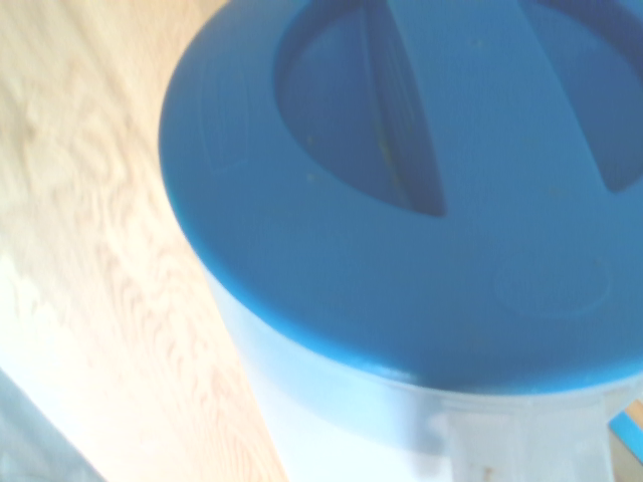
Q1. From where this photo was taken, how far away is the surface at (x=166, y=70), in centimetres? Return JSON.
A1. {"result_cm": 34.9}

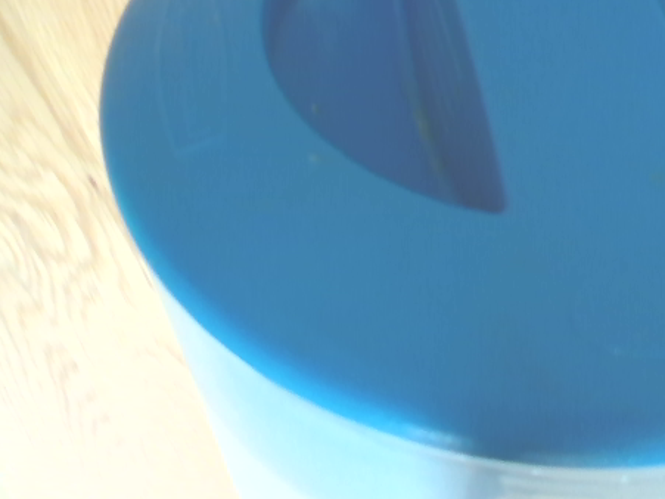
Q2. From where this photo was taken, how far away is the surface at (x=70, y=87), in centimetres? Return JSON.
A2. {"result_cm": 36.3}

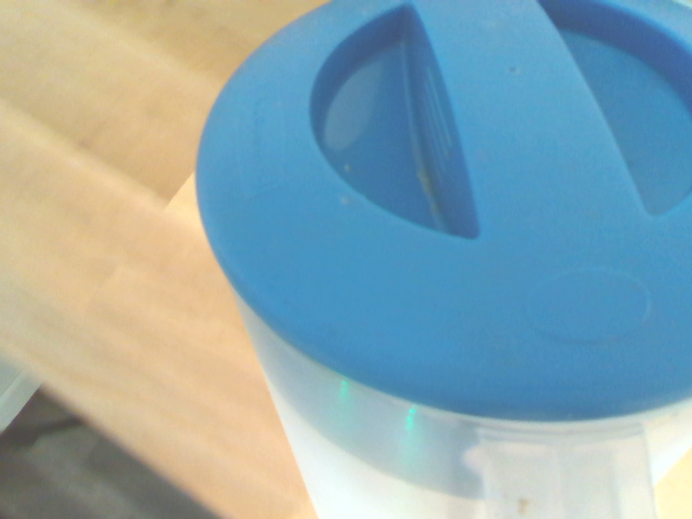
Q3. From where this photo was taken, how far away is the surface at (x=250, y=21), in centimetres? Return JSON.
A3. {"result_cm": 50.1}

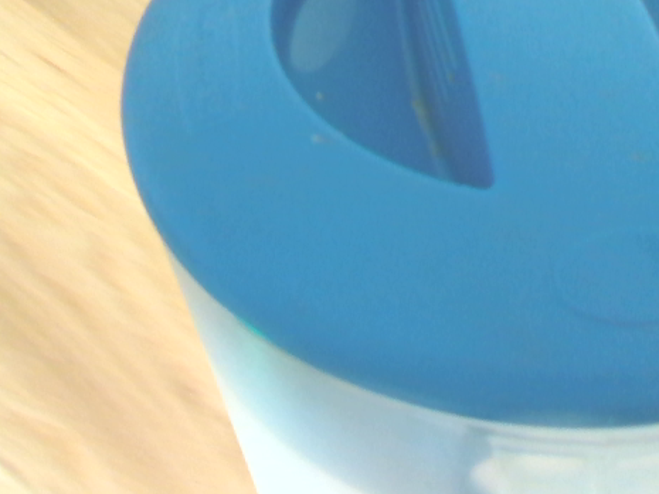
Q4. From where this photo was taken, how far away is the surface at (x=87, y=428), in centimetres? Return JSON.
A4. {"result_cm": 44.4}

